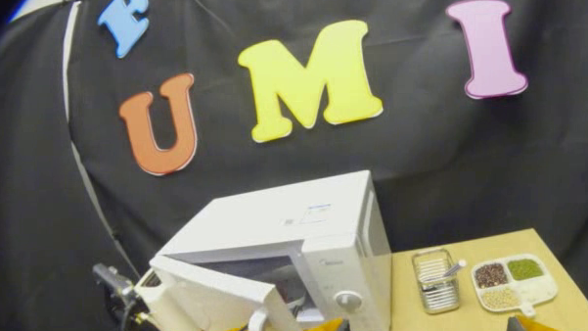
Quick one: pixel 460,25 nearer the lens than pixel 325,275?
Options: No | Yes
No
How far back from the lens is pixel 330,147?
Options: 14.0 inches | 33.0 inches | 9.2 inches | 21.5 inches
33.0 inches
In three-dimensional space, how far apart are pixel 330,147 and pixel 361,193?
Options: 7.8 inches | 16.0 inches | 5.5 inches | 11.2 inches
11.2 inches
I want to know how far pixel 226,85 is from the camera.
Options: 34.3 inches | 18.8 inches
34.3 inches
Does pixel 333,233 fall at a range of less than 35 inches from the camera?
Options: Yes | No
Yes
Distance of pixel 530,314 relative to pixel 325,275?
Options: 14.2 inches | 41.2 inches | 24.2 inches
14.2 inches
